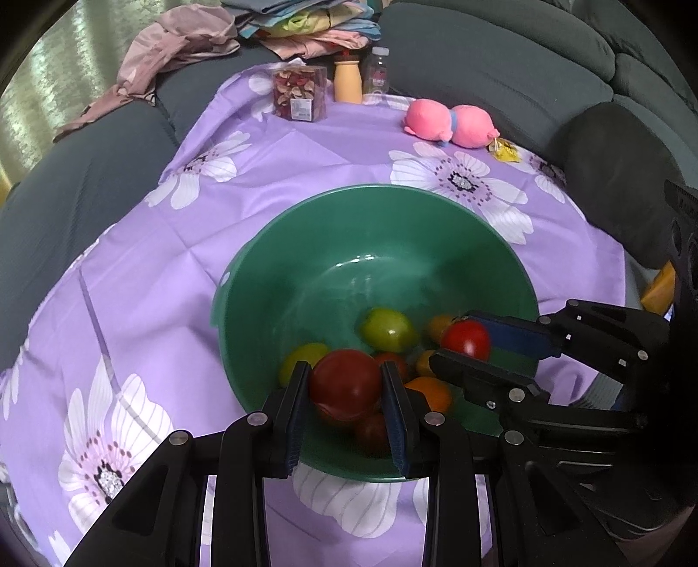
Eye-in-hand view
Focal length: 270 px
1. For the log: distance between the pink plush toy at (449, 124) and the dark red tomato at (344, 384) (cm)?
around 48.0 centimetres
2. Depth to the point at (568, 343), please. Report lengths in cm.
around 10.3 centimetres
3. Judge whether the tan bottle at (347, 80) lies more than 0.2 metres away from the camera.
yes
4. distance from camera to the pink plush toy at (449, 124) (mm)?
around 382 millimetres
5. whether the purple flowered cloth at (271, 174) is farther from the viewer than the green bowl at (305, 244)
yes
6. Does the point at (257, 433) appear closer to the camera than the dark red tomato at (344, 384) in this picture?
yes
